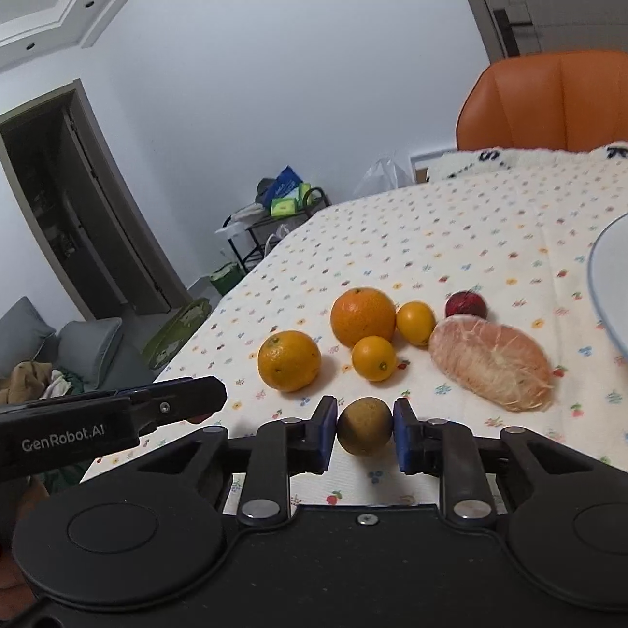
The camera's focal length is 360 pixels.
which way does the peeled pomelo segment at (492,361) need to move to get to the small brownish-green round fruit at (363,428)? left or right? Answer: left
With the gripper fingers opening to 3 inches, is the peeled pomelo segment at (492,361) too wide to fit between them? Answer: no
